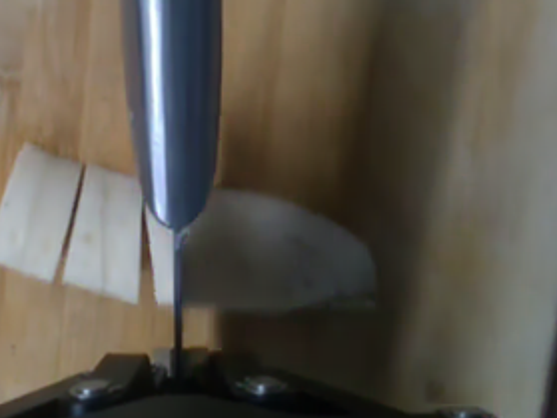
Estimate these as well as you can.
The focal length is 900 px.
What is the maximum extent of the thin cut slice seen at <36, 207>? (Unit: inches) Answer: Approx. 1.4 inches.
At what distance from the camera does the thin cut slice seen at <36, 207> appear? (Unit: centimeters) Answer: Approx. 26.4 centimeters.
